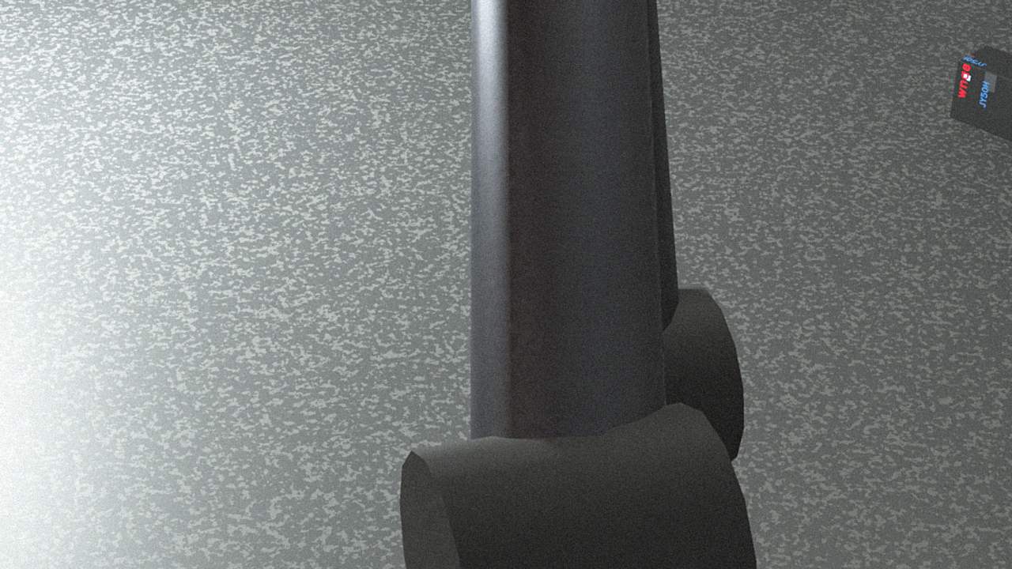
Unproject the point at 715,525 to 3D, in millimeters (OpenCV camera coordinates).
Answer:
(56, 64, 538)

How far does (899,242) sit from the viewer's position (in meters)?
1.173

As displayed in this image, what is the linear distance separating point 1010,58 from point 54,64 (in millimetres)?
629

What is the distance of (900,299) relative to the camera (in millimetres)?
1122

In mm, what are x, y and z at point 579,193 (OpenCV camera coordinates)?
(22, -27, 589)

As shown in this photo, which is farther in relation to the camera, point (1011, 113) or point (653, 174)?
point (1011, 113)

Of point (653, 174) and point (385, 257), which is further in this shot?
point (385, 257)

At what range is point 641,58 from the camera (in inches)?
24.76

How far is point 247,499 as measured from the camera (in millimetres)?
963

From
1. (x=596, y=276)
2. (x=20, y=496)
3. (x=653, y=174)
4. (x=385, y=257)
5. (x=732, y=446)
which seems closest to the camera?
(x=596, y=276)

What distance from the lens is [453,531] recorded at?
523 mm

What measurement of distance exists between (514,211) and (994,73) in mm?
751

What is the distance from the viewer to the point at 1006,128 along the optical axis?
4.190 ft

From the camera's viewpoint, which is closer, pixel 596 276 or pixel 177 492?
pixel 596 276

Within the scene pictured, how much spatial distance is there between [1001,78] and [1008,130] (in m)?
0.034

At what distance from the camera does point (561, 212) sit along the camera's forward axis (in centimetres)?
58.5

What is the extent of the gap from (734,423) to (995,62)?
59.1 cm

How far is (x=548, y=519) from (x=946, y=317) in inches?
24.57

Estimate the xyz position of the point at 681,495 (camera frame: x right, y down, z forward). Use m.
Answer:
(0.047, 0.056, 0.539)

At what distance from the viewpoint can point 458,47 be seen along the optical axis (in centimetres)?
138.0

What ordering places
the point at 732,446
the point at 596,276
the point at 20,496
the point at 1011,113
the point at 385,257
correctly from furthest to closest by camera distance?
the point at 1011,113, the point at 385,257, the point at 20,496, the point at 732,446, the point at 596,276

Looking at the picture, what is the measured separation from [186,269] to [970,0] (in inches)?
25.27

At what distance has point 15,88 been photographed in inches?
51.89
